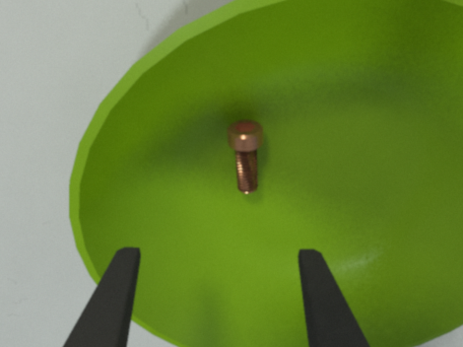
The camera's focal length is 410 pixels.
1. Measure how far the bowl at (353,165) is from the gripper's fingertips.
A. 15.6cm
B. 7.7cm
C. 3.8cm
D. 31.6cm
B. 7.7cm
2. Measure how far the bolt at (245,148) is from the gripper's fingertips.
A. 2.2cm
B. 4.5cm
B. 4.5cm
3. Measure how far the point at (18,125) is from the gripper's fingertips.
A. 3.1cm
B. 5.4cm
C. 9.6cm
C. 9.6cm
